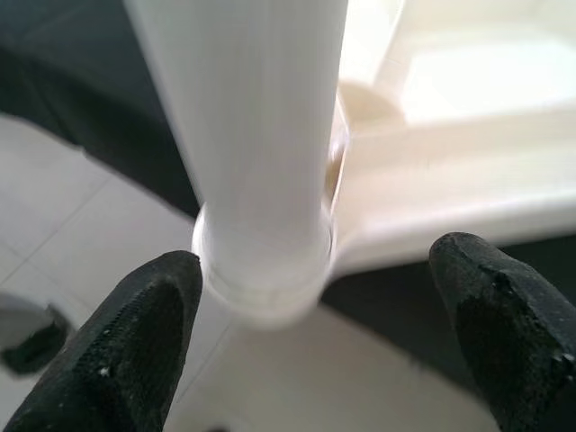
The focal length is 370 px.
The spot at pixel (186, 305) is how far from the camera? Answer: 8.8 centimeters
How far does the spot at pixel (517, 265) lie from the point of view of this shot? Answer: 7.5 centimeters
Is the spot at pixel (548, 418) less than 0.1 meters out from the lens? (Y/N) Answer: Y
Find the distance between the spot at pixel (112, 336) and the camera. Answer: 6.3 centimeters
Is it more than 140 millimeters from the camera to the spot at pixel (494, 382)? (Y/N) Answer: N
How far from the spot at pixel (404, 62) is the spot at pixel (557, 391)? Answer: 22.9 centimeters
